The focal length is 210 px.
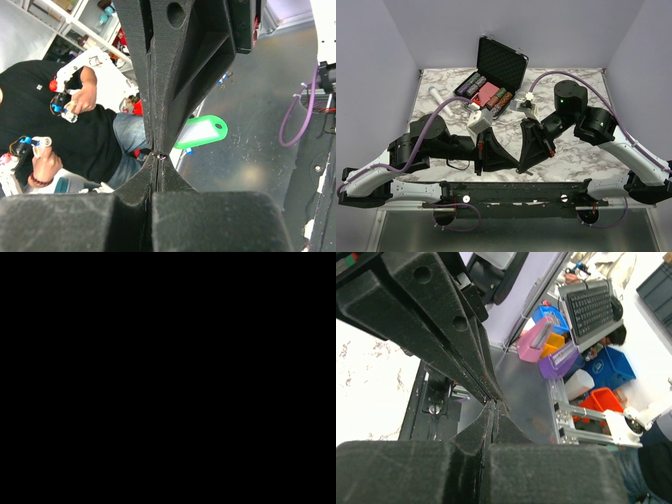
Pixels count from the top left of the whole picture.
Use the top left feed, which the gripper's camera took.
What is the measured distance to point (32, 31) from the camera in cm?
194.8

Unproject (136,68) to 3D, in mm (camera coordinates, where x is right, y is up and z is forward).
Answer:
(-17, 31, 108)

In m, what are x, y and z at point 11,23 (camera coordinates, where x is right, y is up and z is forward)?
(-1.428, 0.940, 1.848)

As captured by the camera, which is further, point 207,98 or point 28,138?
point 28,138

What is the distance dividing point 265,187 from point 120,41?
1.763m

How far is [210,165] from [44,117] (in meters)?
0.749

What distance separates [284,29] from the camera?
0.663 meters

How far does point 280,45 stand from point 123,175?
0.917m

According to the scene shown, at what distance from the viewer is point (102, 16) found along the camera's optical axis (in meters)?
2.035

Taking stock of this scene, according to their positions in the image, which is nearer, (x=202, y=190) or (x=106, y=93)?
(x=202, y=190)

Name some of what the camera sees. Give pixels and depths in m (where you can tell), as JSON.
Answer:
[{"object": "table", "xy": [116, 87]}, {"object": "bright green key tag", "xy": [202, 132], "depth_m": 0.135}]

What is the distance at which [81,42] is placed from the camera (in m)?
1.941

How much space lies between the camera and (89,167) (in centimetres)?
103.8

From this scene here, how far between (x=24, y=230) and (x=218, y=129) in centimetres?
11.7

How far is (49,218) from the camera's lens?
31mm

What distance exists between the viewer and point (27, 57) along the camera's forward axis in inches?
78.01

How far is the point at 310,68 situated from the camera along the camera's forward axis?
54.8cm

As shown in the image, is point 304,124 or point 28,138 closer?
point 304,124
